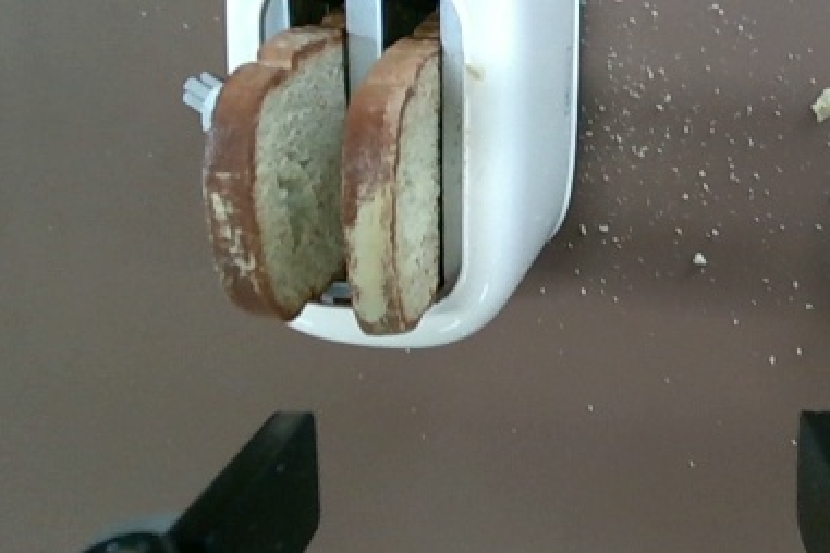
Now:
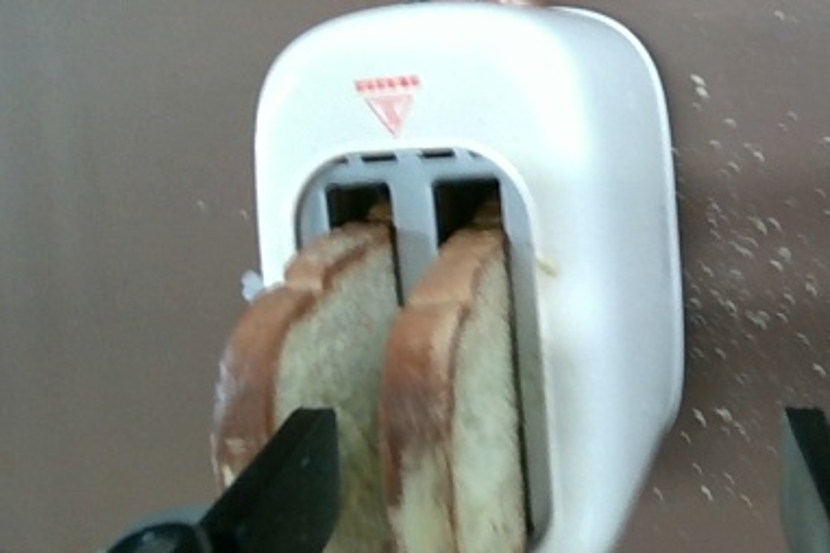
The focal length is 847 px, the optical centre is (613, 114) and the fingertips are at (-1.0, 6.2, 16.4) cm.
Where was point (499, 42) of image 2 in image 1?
out of view
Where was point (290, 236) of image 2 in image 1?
[256, 31]
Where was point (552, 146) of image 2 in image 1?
out of view
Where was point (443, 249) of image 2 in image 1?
[388, 51]
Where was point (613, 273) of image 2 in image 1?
[525, 85]
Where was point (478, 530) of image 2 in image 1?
[408, 261]
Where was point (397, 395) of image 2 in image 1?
[356, 145]
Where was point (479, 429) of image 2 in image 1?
[412, 190]
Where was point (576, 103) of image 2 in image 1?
out of view
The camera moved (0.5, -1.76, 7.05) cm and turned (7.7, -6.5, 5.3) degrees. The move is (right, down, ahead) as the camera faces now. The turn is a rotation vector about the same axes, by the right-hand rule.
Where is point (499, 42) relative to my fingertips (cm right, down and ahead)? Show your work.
In image 1: out of view, so can't triangulate
Depth by eye ≈ 28.2 cm
Right of the camera = (x - centre x) × depth / focal length = (499 - 613) × 28.2 / 847 = -3.8 cm
Down from the camera = (y - centre y) × depth / focal length = (42 - 114) × 28.2 / 847 = -2.4 cm
Offset = (right, down, depth) - fingertips = (-3.8, -2.4, 28.2) - (-1.0, 6.2, 16.4) = (-2.8, -8.6, 11.8) cm
If I closed now, would that point be between the fingertips? no
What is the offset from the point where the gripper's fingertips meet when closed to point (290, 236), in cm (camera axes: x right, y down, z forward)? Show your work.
In image 1: (256, 31)
Lens distortion: small
With the camera's turn undone = (256, 31) rotated by (-7.7, 6.5, -5.3) degrees = (364, 174)
Disparity in x = 364 - 290 = 74 px
Pixels from centre = 364 - 613 = -249 px
Depth = (focal length × move right - pixels from centre × move ahead) / disparity = (847 × 0.5 - (-249) × 7.05) / 74 = (423.5 - (-1755.45)) / 74 = 2178.95 / 74 = 29.4 cm
Right of the camera = (x - centre x) × depth / focal length = (290 - 613) × 29.4 / 847 = -11.2 cm
Down from the camera = (y - centre y) × depth / focal length = (236 - 114) × 29.4 / 847 = 4.2 cm
Offset = (right, down, depth) - fingertips = (-11.2, 4.2, 29.4) - (-1.0, 6.2, 16.4) = (-10.2, -2.0, 13.0) cm
If I closed now, would that point be between the fingertips? no
